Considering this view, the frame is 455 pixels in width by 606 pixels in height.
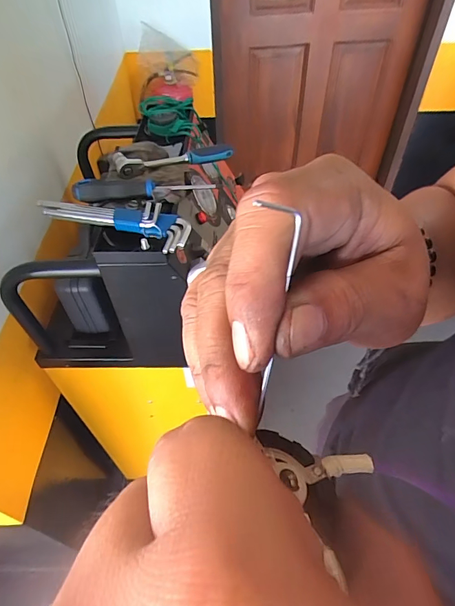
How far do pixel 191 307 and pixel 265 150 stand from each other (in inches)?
69.00

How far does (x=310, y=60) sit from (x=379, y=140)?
1.882 feet

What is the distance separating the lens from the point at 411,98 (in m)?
1.55

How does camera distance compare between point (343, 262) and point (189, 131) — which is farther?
point (189, 131)

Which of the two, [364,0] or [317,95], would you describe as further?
[317,95]

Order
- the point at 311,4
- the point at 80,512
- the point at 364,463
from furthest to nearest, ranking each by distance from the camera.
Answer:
the point at 311,4 → the point at 80,512 → the point at 364,463

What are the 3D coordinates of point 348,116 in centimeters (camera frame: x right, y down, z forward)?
(53.5, -82.7, 169.9)

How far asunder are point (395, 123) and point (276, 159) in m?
0.54

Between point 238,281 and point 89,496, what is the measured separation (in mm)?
1232

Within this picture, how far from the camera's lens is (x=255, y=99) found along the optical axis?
1.55 m

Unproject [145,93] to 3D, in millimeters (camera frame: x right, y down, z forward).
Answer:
(-304, -771, 1404)

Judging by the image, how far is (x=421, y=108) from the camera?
1.51 m

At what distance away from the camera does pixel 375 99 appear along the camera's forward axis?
65.15 inches

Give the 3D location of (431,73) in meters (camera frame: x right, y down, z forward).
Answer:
(0.768, -0.866, 1.447)

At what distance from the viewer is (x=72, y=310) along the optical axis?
0.64 metres

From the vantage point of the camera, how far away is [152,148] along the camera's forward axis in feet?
1.96

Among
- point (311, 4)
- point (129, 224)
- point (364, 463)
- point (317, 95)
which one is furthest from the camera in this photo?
point (317, 95)

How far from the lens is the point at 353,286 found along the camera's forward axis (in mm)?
120

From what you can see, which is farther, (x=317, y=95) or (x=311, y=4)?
(x=317, y=95)

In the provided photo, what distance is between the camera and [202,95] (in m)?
1.44

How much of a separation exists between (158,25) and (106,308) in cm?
150.7

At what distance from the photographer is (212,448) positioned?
75 mm

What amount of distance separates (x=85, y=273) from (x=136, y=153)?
20.7cm
